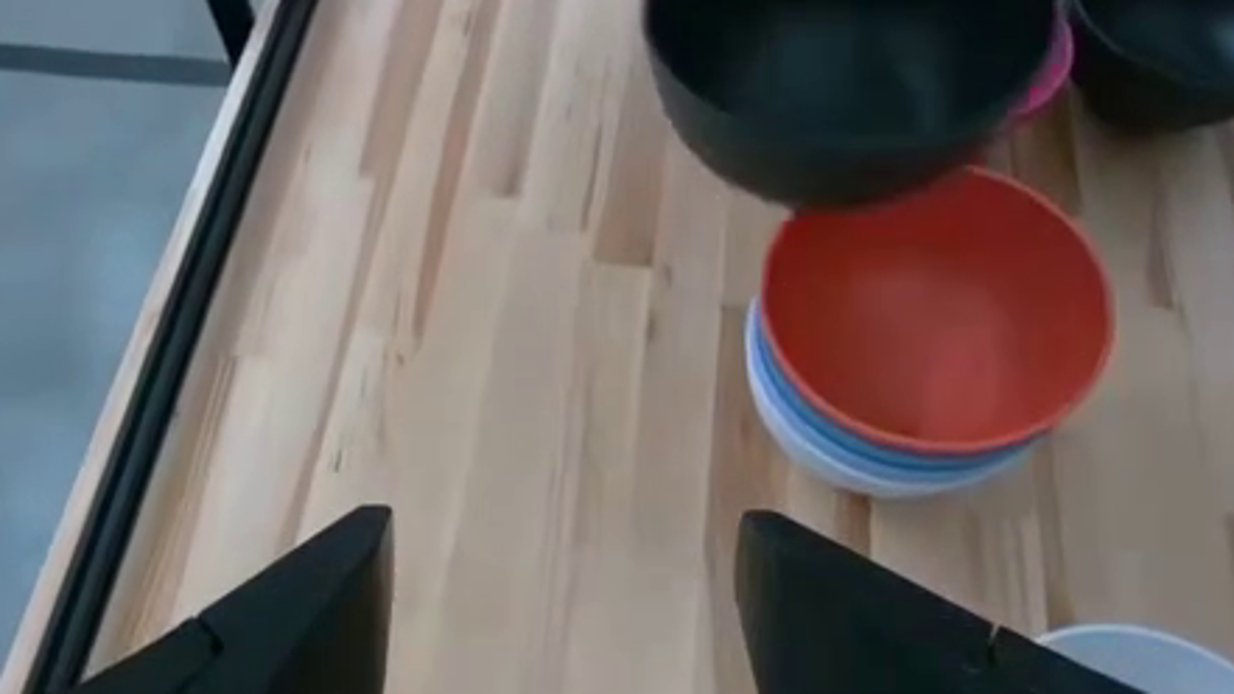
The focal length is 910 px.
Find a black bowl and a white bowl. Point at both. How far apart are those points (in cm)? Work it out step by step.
Black bowl: at (849, 15), depth: about 38.7 cm
White bowl: at (1143, 656), depth: about 38.8 cm
Offset in the image plane: about 30.4 cm
Depth offset = 38.8 - 38.7 = 0.1 cm
Total distance = sqrt(offset in the image plane^2 + depth offset^2) = sqrt(30.4^2 + 0.1^2) = 30.4 cm
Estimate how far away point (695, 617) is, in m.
0.474
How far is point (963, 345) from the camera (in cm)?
46.4
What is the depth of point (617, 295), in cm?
56.6
